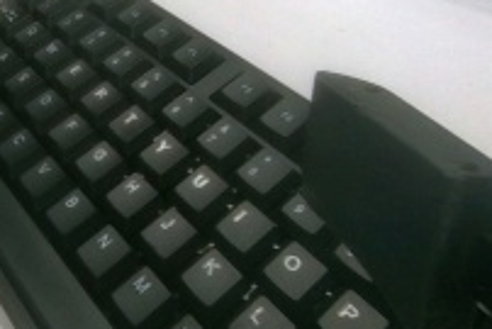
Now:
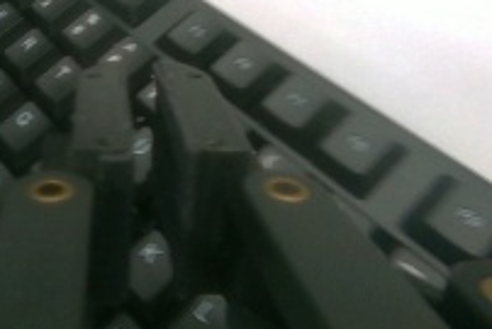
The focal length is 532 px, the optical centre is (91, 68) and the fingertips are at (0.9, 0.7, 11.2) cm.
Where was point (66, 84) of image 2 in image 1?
[134, 128]
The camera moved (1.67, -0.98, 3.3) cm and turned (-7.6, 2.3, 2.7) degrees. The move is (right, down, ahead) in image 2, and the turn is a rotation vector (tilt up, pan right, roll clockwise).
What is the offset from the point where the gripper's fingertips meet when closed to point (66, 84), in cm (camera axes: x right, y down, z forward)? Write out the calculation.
Match in image 1: (134, 128)
Lens distortion: small
Corrected for the turn = (134, 128) rotated by (7.6, -2.3, -2.7) degrees = (113, 56)
Disparity in x = 113 - 66 = 47 px
Pixels from centre = 113 - 91 = 22 px
Depth = (focal length × move right - pixels from centre × move ahead) / disparity = (532 × 1.67 - 22 × 3.3) / 47 = (888.44 - 72.6) / 47 = 815.84 / 47 = 17.4 cm
Right of the camera = (x - centre x) × depth / focal length = (66 - 91) × 17.4 / 532 = -0.8 cm
Down from the camera = (y - centre y) × depth / focal length = (84 - 68) × 17.4 / 532 = 0.5 cm
From the fingertips = (right, down, depth) - fingertips = (-0.8, 0.5, 17.4) - (0.9, 0.7, 11.2) = (-1.7, -0.2, 6.2) cm
Between the fingers? no
